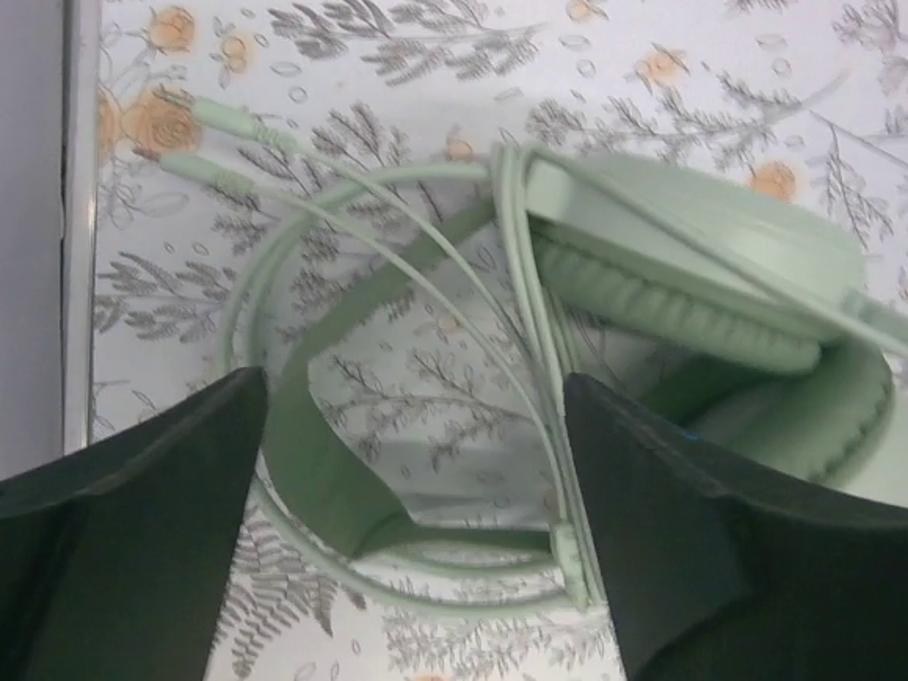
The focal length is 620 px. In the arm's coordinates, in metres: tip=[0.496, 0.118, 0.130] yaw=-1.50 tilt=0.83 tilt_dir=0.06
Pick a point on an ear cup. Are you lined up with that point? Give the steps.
Ear cup: at (653, 308)
Where the gripper would land, going straight down: (413, 339)
Offset right in the picture ≈ 0.063 m
Offset up in the picture ≈ 0.018 m
Picture right, in the arm's axes = (cos(yaw), sin(yaw)) = (cos(-1.50), sin(-1.50)) = (0.071, -0.997)
Picture up, in the arm's axes = (-sin(yaw), cos(yaw)) = (0.997, 0.071)
Move = offset right × picture right + offset up × picture up = 0.063 × (0.071, -0.997) + 0.018 × (0.997, 0.071) = (0.022, -0.062) m
Target = tip + move = (0.496, 0.118) + (0.022, -0.062) = (0.518, 0.056) m
Length of the move = √(0.022² + (-0.062)²) = 0.066 m
Lined up (within 0.02 m)? 0.066 ≥ 0.02, so no
